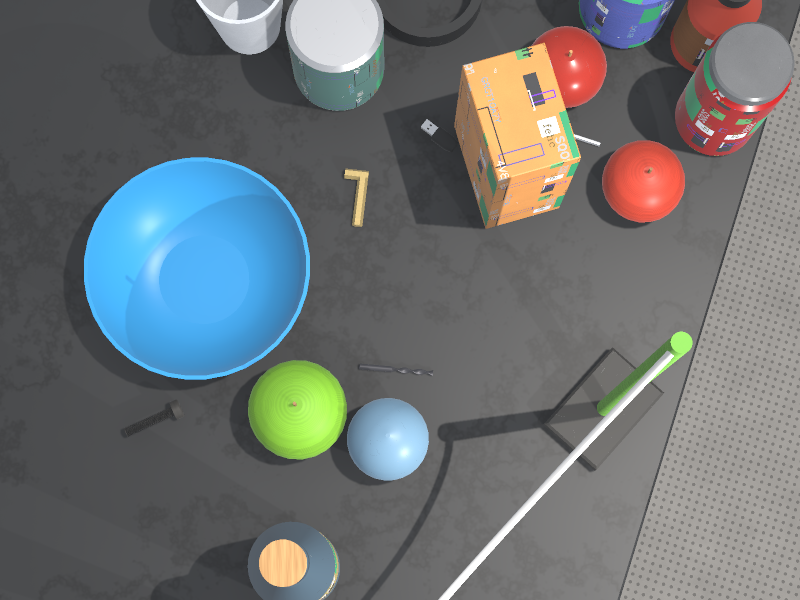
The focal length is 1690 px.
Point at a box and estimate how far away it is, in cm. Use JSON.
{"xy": [515, 135], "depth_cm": 119.7}
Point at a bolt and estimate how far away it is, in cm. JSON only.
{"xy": [156, 418], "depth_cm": 131.4}
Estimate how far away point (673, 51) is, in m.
1.374
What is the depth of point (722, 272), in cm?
231.4
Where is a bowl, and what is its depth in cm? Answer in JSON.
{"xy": [196, 268], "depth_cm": 134.1}
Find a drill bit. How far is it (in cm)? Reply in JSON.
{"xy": [392, 369], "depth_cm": 132.9}
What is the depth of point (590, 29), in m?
1.366
